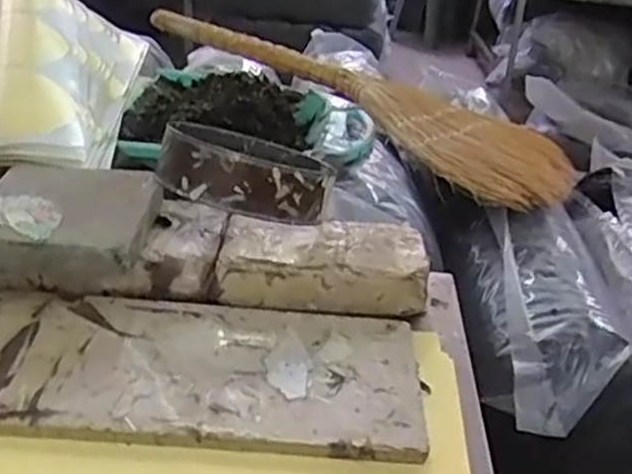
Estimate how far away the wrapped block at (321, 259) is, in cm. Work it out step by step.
Edge pixels: (217, 260), (429, 272)
Actual size ≈ 21.0 cm
Size in pixels = sqrt((429 - 217)^2 + (272 - 260)^2) = 212 px
Focal length ≈ 700 px
Depth = focal length * actual size / size in pixels = 700 * 21.0 / 212 = 69.3 cm
